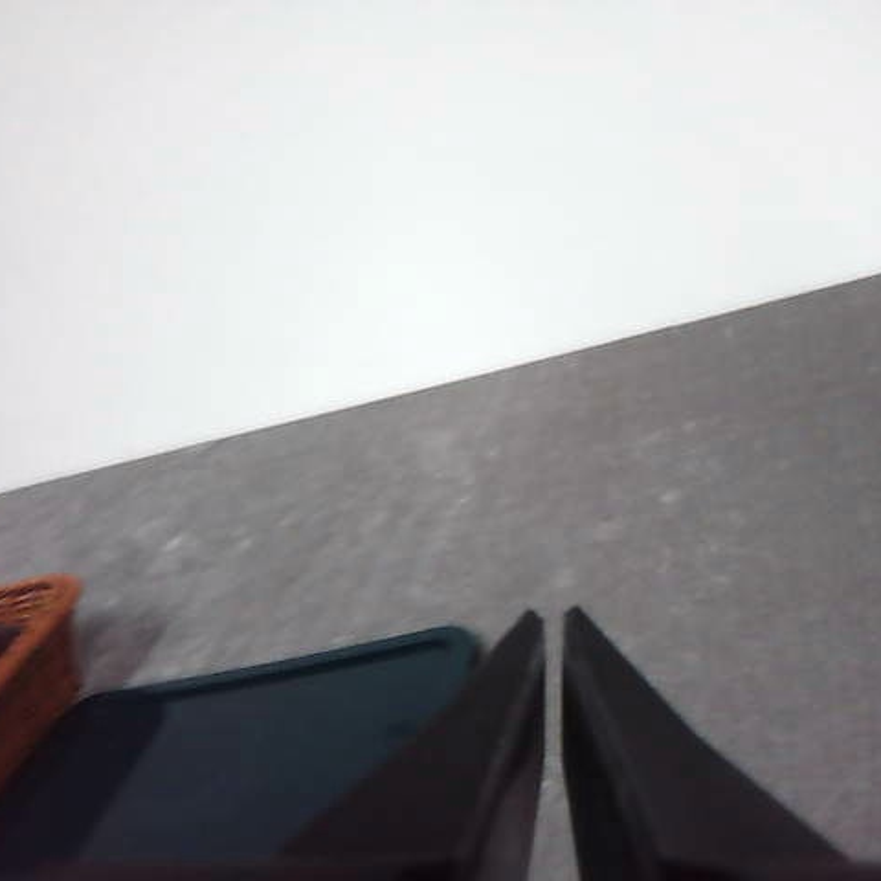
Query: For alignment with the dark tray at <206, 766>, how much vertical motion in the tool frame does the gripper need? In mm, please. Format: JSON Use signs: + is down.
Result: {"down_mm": 237}
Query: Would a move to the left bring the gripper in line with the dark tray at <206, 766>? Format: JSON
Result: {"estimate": true}
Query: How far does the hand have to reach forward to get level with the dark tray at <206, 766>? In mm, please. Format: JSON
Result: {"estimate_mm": 230}
